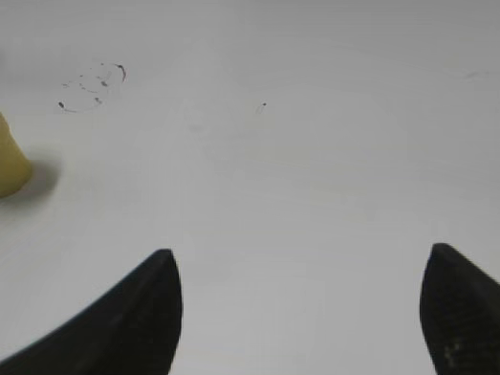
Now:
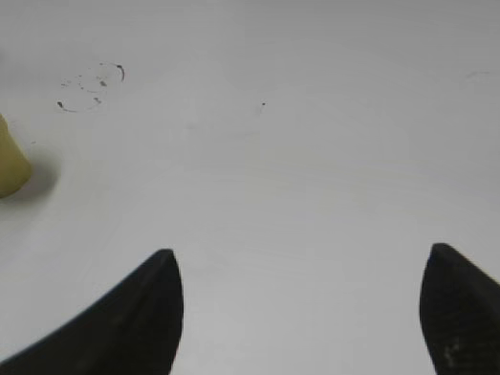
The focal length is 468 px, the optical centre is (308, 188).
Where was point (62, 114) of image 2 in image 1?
[63, 115]
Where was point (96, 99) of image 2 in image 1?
[96, 99]
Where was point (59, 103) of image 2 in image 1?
[60, 104]
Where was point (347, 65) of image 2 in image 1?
[347, 65]
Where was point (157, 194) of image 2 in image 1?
[157, 195]
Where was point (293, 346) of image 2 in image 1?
[292, 346]
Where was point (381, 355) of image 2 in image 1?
[381, 355]
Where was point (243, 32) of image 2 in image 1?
[243, 32]
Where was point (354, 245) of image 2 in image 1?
[353, 245]
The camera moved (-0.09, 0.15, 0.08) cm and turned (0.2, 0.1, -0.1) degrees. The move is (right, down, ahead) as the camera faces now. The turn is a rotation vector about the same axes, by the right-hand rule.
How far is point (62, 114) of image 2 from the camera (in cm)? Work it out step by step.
Match in image 1: (63, 115)
Lens distortion: small
With the camera's turn undone = (63, 115) rotated by (-0.2, -0.1, 0.1) degrees = (62, 116)
Parallax in y = 116 - 114 = 2 px, too small to triangulate
Depth by eye ~ 48.0 cm
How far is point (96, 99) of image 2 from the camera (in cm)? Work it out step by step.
Match in image 1: (96, 99)
Lens distortion: small
With the camera's turn undone = (96, 99) rotated by (-0.2, -0.1, 0.1) degrees = (95, 100)
Parallax in x = 95 - 96 = -1 px, too small to triangulate
Depth by eye ~ 49.2 cm
